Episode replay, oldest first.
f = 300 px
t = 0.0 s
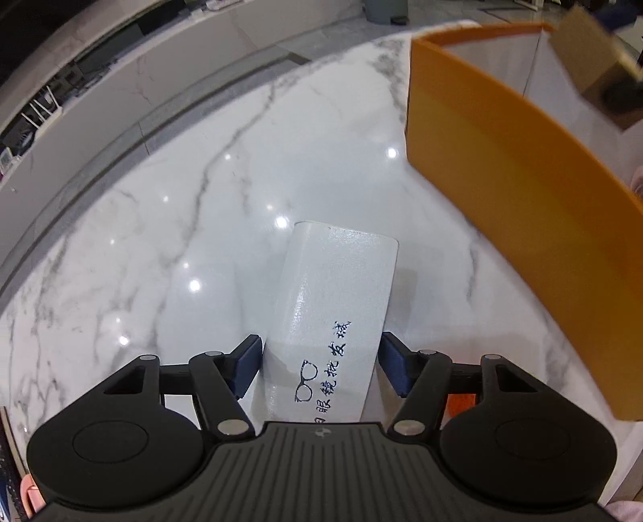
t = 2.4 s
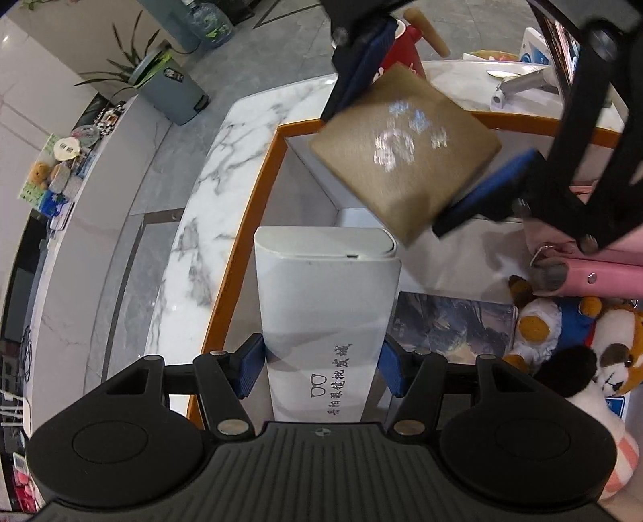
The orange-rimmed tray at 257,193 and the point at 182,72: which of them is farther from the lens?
the point at 182,72

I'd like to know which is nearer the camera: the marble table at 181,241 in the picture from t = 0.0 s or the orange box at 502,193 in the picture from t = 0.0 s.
the orange box

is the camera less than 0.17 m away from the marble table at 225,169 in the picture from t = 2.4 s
no

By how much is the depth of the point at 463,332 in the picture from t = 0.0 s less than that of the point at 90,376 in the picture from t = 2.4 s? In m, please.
0.831 m

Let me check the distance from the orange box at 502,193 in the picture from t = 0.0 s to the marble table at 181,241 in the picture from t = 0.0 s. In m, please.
0.244 m

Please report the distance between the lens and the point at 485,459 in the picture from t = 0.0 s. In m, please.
0.044 m

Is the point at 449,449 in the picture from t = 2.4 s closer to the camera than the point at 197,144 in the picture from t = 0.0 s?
yes

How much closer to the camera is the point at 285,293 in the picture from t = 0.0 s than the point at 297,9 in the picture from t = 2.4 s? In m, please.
1.313 m

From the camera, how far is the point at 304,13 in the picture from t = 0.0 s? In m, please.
1.127 m

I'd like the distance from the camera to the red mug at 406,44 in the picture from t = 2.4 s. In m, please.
0.208 m

